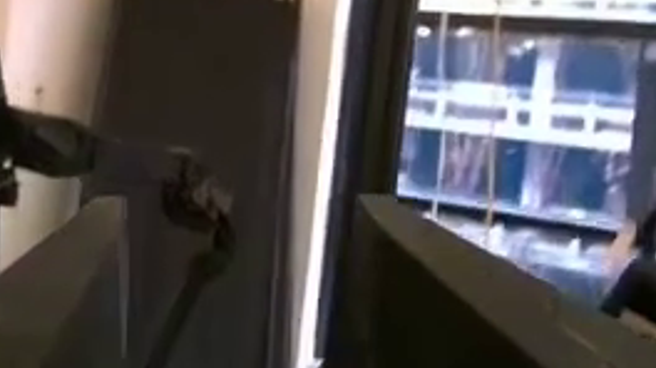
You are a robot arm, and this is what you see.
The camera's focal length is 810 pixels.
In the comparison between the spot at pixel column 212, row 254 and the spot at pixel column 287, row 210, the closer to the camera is the spot at pixel column 212, row 254.
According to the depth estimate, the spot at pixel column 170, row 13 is 3.83m from the camera.
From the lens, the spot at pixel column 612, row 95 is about 4.09m away.
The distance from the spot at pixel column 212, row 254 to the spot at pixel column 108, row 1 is 3.17m.
